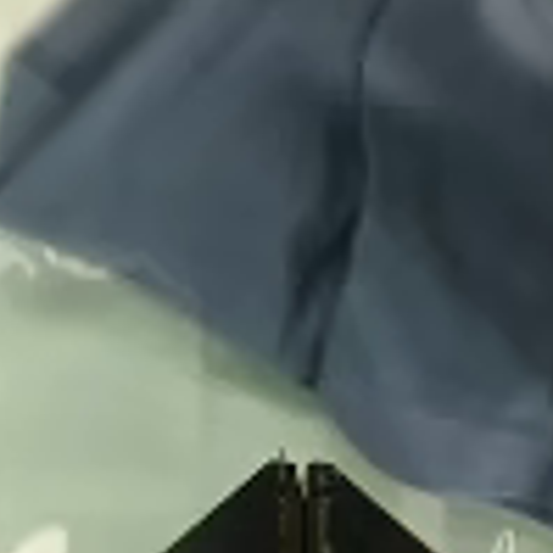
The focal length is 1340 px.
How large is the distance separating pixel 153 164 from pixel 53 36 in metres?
0.040

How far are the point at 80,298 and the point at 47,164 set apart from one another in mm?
33

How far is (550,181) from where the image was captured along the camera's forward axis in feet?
1.338

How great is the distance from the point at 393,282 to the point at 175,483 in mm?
85

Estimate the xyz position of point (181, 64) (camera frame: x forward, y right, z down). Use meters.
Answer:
(0.344, -0.024, -0.054)

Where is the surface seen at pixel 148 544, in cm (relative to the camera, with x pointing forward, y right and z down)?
(34.0, -3.2, 6.8)

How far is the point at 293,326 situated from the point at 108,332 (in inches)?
2.11

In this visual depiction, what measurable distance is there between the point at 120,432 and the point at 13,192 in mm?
65

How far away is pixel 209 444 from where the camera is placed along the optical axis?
0.348 meters

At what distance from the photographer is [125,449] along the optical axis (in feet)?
1.104

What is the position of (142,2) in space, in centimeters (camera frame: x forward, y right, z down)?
(33.8, -3.3, -6.8)

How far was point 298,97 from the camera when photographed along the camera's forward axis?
362mm

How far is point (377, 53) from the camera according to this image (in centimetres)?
37.4

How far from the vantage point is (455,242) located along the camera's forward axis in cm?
38.9

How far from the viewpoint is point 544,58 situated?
0.406m

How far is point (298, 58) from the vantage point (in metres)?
0.361

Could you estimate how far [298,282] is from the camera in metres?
0.362

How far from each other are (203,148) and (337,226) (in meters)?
0.045
